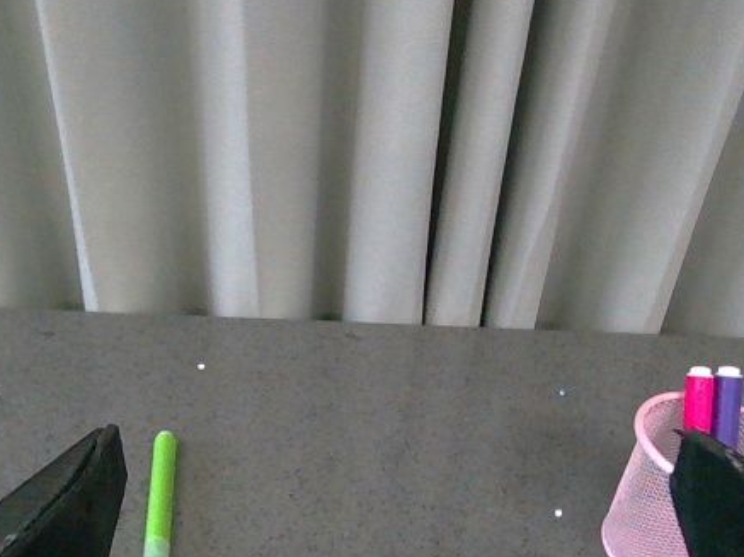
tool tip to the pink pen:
36.0 centimetres
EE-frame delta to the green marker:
left: 12.0 centimetres / down: 25.7 centimetres / forward: 25.7 centimetres
